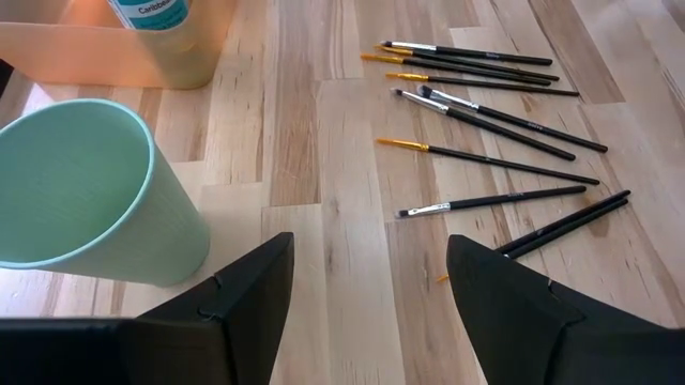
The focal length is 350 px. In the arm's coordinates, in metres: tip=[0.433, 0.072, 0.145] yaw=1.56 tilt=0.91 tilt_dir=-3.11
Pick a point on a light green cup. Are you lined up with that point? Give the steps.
Light green cup: at (87, 193)
Where the gripper would land if lowered vertically: (373, 333)
Error right in the picture ~ -0.163 m
Error up in the picture ~ 0.063 m
Picture right, in the arm's axes = (cos(yaw), sin(yaw)) = (cos(1.56), sin(1.56)) = (0.011, 1.000)
Picture up, in the arm's axes = (-sin(yaw), cos(yaw)) = (-1.000, 0.011)
Move = error right * picture right + error up * picture up = -0.163 * (0.011, 1.000) + 0.063 * (-1.000, 0.011) = (-0.065, -0.162) m
Goal = tip + move = (0.433, 0.072) + (-0.065, -0.162) = (0.368, -0.090) m
Length of the move = sqrt((-0.065)**2 + (-0.162)**2) = 0.175 m
Lined up (within 0.02 m)? 0.175 >= 0.02, so no
